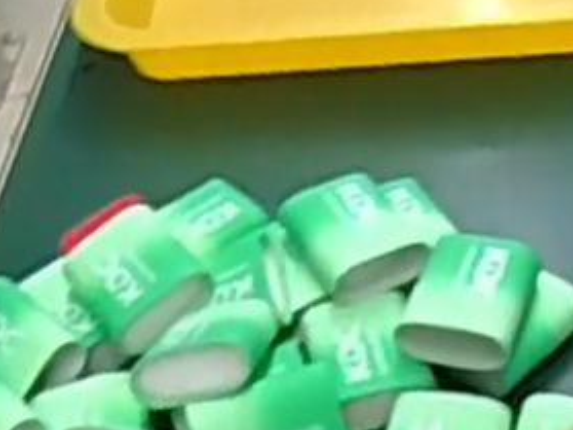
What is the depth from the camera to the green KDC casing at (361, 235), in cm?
45.3
